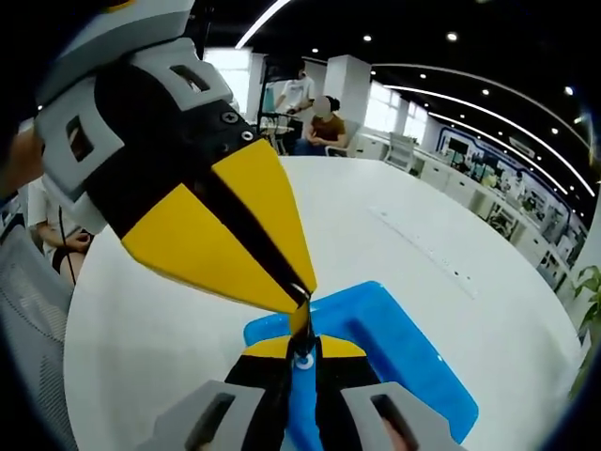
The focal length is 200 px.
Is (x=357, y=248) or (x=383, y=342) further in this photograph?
(x=357, y=248)

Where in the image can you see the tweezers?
(299,320)

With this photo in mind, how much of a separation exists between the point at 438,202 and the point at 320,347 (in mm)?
700

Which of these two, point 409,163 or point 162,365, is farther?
point 409,163

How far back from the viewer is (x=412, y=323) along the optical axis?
0.135m

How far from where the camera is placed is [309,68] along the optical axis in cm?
307.2

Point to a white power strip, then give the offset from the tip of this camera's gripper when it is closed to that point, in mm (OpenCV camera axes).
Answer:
(432,250), offset (244, -38, 197)

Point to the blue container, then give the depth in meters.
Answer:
[385, 330], 0.159 meters

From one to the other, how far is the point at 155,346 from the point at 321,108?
2.353 m

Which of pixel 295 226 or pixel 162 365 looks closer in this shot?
pixel 295 226

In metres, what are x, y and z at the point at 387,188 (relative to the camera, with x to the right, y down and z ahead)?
(0.266, -0.157, 0.574)

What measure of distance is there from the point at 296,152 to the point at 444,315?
2.042 metres

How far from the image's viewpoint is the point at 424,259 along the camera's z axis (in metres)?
0.297

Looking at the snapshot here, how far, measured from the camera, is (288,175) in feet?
1.761

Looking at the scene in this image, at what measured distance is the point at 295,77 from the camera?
1.382 meters

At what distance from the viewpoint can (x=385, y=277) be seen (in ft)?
0.831

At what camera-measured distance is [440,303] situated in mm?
220

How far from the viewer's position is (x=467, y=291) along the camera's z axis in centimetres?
23.9

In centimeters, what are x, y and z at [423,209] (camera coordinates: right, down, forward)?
(34.5, -8.3, 48.8)

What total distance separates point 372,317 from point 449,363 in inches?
4.81
